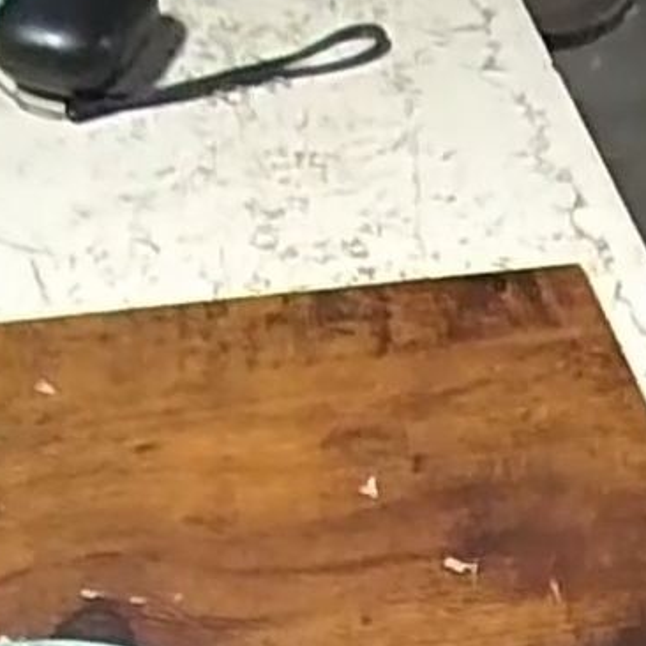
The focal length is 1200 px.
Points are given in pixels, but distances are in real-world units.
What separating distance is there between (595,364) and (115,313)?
0.470 feet

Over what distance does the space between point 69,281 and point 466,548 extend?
0.485 feet

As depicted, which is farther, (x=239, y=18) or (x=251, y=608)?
(x=239, y=18)

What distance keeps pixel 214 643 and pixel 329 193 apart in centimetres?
17.2

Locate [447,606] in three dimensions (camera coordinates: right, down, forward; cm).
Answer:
(3.1, 7.1, 29.6)

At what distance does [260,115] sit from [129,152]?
1.94 inches

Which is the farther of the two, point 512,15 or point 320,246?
point 512,15

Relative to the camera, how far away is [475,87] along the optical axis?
0.452 m

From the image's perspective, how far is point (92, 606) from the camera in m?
0.292

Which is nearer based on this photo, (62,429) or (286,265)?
(62,429)

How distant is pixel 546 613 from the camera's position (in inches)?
11.60

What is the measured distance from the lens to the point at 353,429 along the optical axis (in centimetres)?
33.2

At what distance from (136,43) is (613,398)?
21.6 centimetres

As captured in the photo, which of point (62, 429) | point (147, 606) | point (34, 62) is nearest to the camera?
point (147, 606)

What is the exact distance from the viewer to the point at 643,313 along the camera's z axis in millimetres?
372

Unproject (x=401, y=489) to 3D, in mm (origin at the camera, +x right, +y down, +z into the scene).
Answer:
(21, 45, 319)

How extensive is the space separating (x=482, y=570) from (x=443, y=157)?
0.167m

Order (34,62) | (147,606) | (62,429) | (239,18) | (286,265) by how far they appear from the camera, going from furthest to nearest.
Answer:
(239,18), (34,62), (286,265), (62,429), (147,606)

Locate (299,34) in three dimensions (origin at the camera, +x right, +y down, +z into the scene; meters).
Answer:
(-0.009, -0.111, 0.466)

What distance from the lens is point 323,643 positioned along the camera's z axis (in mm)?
287

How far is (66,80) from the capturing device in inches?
16.51

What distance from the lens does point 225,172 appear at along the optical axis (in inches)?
16.15

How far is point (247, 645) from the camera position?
0.286 meters
